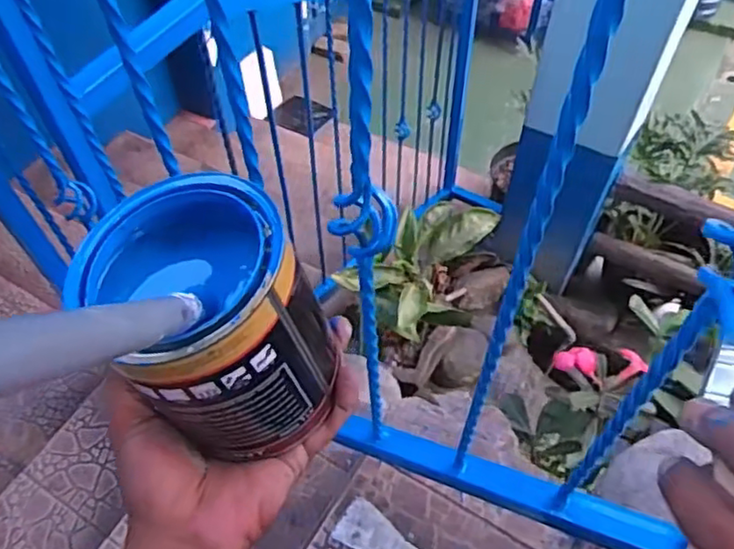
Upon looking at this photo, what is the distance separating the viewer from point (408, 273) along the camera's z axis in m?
1.777

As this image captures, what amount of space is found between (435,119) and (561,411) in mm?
1417

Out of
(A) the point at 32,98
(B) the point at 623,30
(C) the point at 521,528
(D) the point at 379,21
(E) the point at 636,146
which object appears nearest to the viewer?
(A) the point at 32,98

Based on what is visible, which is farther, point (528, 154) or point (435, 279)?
point (528, 154)

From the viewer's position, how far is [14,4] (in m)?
0.672

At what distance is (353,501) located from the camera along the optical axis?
0.922m

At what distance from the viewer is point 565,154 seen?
2228mm

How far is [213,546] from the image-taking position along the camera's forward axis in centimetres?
31.4

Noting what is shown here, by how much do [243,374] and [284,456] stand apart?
92 mm

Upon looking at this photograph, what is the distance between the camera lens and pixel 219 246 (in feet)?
1.287

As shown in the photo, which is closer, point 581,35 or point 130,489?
point 130,489

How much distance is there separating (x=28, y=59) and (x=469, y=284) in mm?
2102

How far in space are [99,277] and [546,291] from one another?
255.2 centimetres

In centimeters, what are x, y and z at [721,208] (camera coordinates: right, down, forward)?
(134.0, -24.9, 254.9)

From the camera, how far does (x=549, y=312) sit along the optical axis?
2699 millimetres

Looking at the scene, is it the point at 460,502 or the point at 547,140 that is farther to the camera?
the point at 547,140

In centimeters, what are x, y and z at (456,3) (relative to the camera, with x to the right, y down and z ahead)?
(26.8, -81.9, 198.7)

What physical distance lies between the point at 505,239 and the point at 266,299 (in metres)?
2.488

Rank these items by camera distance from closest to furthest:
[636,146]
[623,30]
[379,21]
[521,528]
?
1. [521,528]
2. [379,21]
3. [623,30]
4. [636,146]

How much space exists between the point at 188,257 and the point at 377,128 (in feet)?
4.990

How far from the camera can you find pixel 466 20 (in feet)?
6.930

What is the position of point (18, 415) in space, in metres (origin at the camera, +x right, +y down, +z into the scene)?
(-0.865, 0.350, 1.529)

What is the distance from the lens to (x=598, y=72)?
193.2 cm
